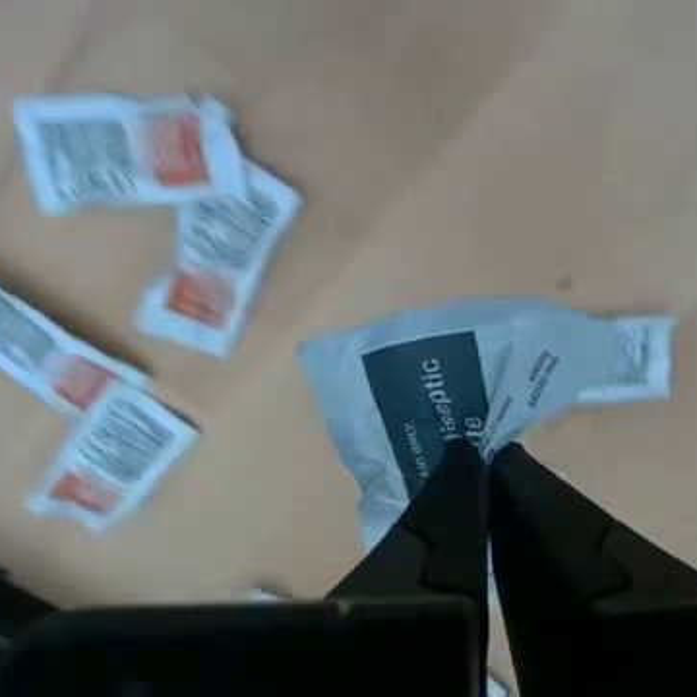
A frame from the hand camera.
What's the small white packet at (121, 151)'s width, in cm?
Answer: About 2.9 cm across.
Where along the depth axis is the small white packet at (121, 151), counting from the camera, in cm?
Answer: About 17.3 cm from the camera.
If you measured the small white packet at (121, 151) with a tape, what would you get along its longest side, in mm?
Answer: I make the small white packet at (121, 151) about 60 mm.
